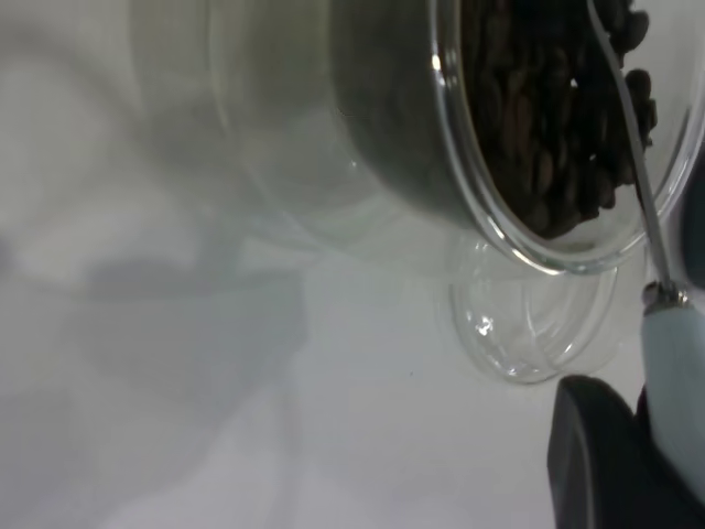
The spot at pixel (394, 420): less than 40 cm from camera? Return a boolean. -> true
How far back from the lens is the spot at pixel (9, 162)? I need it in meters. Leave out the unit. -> 0.143
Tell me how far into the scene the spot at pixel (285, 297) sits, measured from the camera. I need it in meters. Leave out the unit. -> 0.192
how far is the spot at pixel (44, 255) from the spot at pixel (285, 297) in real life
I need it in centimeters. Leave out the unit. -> 6.5
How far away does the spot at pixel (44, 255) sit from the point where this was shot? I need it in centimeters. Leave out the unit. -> 15.0
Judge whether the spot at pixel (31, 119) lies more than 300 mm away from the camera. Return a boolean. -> false
